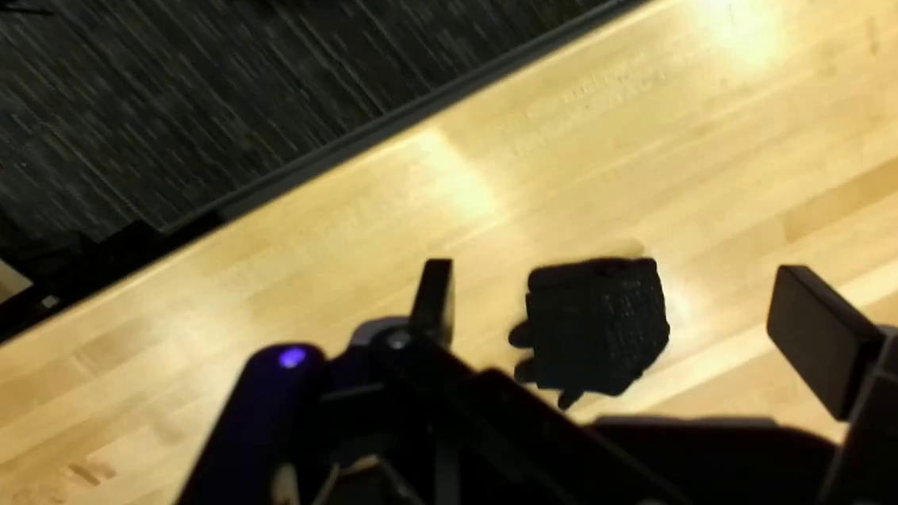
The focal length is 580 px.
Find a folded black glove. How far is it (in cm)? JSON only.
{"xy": [596, 327], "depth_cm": 41.7}
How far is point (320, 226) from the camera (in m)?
0.41
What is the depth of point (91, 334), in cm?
43.4
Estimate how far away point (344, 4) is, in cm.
123.9
